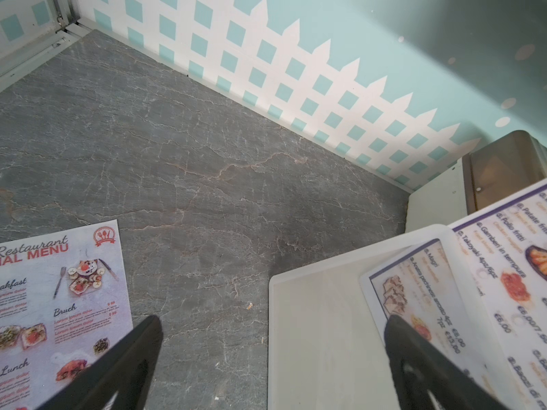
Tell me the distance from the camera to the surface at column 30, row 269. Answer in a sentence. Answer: It's about 0.227 meters away.
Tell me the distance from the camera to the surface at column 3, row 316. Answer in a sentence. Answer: It's about 0.207 meters away.
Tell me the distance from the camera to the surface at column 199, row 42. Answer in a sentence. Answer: It's about 0.424 meters away.
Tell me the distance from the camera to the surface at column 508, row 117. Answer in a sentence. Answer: It's about 0.432 meters away.
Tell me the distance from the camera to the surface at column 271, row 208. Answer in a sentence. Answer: It's about 0.376 meters away.
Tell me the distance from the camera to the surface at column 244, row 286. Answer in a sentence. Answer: It's about 0.305 meters away.
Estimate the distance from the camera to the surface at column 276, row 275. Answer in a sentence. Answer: I'd say 0.315 meters.
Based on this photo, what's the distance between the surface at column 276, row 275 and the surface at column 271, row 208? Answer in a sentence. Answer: That's roughly 0.105 meters.
